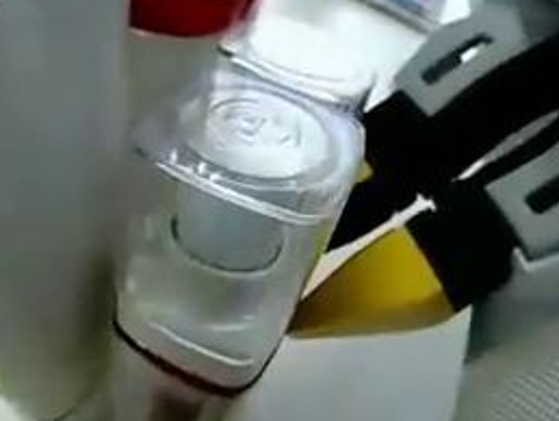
How far from the camera would you say the surface at (397, 31) is (inches)?
Answer:
21 inches.
checking depth order, the surface at (98, 33) or the surface at (334, 307) nearer the camera?
Answer:
The surface at (98, 33).
How far off is the surface at (369, 296) from whoever took this picture (inches)?
Answer:
4 inches.
What distance is the surface at (224, 107) from the camera at (inches)?
Answer:
3 inches.
What's the straight distance from the surface at (369, 296) over to the surface at (98, 33) (inches)?
Answer:
3 inches.
